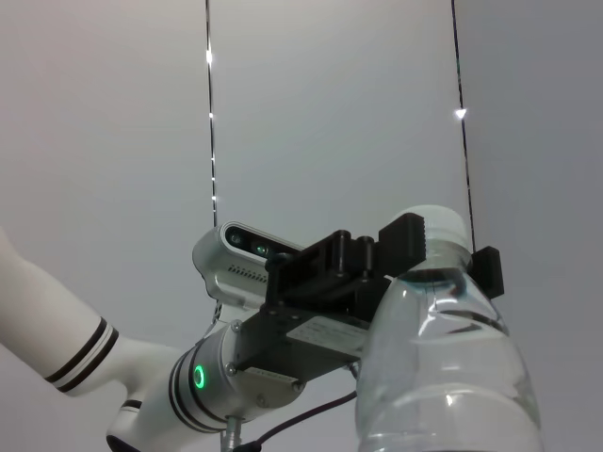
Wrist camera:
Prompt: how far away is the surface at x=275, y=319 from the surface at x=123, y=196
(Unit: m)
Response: About 0.537 m.

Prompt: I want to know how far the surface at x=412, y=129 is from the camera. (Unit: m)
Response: It's 0.903 m away.

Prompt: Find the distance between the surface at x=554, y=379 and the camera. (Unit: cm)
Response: Maybe 73.9 cm.

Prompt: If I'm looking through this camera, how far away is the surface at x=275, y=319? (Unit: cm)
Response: 30.3 cm.

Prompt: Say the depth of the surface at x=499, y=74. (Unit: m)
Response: The surface at x=499, y=74 sits about 0.835 m away.

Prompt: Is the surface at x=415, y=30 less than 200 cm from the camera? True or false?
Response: true

